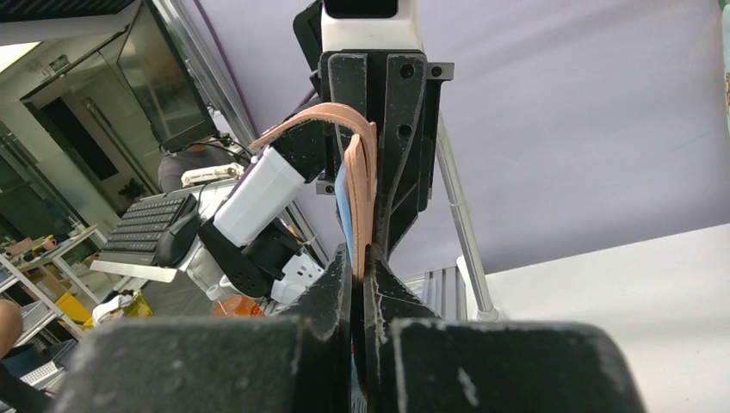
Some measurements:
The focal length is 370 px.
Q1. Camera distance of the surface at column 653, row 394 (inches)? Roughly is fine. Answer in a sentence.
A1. The z-distance from the camera to the surface at column 653, row 394 is 18 inches.

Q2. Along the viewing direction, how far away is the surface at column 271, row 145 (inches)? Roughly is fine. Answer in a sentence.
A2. The surface at column 271, row 145 appears at a camera distance of 14 inches.

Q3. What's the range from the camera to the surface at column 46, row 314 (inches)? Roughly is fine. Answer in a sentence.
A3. The z-distance from the camera to the surface at column 46, row 314 is 115 inches.

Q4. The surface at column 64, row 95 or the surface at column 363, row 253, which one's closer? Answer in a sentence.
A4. Between the surface at column 363, row 253 and the surface at column 64, row 95, the one more in the foreground is the surface at column 363, row 253.

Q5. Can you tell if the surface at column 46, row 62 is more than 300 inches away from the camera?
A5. No

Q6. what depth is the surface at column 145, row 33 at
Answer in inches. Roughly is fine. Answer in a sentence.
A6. Relative to the camera, the surface at column 145, row 33 sits at a depth of 22 inches.

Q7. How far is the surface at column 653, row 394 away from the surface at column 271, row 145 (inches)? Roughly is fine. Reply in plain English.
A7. Straight-line distance, the surface at column 653, row 394 to the surface at column 271, row 145: 21 inches.

